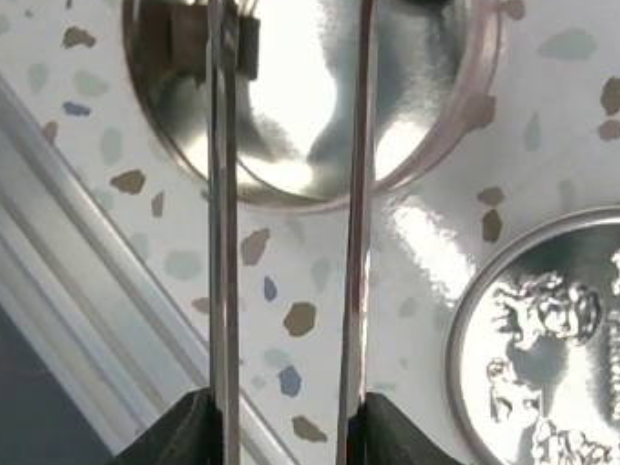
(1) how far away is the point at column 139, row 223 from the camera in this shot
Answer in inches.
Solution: 14.3 inches
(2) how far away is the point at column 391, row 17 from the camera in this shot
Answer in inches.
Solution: 11.9 inches
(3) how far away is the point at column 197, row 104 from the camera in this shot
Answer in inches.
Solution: 12.6 inches
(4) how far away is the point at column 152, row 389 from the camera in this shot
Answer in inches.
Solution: 14.7 inches
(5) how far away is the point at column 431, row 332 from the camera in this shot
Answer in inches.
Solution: 12.5 inches
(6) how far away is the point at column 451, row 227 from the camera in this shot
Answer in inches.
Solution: 12.2 inches
